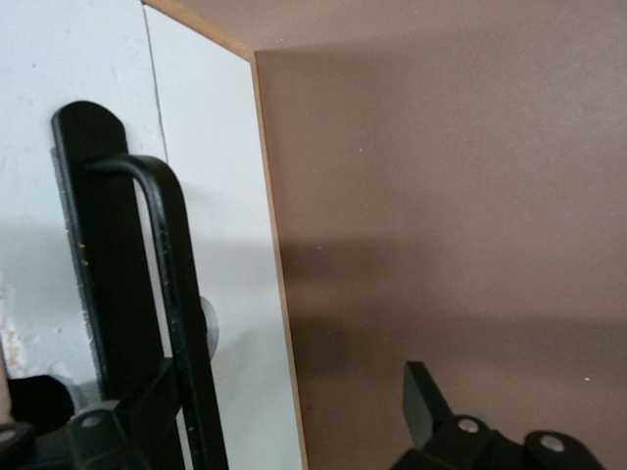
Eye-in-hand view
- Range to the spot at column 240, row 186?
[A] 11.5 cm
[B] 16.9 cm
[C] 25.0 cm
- [C]
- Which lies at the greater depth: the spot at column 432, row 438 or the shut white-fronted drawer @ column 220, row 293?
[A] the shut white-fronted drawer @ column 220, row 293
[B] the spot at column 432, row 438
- [A]
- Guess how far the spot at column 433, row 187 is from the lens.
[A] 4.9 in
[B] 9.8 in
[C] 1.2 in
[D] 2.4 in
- [B]
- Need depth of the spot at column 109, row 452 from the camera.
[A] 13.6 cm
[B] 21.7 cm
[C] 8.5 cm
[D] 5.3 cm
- [C]
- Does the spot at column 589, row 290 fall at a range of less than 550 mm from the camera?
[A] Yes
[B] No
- [A]
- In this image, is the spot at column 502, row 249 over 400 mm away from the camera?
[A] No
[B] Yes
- [A]
